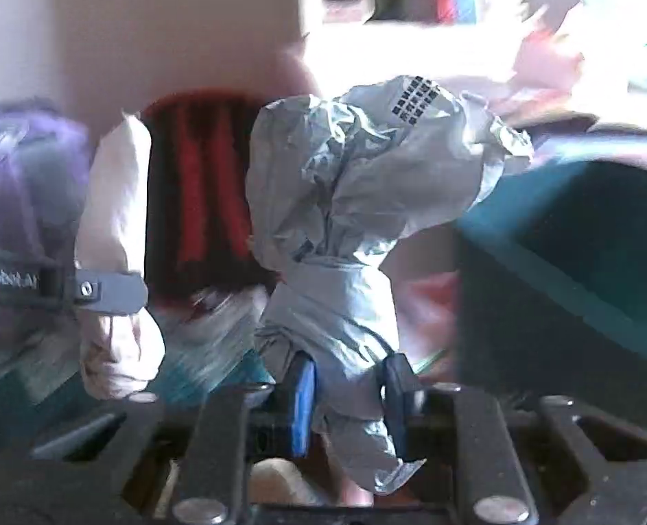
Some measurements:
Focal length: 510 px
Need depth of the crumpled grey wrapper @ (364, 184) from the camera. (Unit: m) 0.132 meters.
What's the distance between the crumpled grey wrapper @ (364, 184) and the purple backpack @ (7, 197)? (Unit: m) 0.708 meters.
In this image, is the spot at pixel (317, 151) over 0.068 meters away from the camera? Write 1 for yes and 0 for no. 1
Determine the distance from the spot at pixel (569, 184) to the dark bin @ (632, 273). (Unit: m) 0.102 meters.
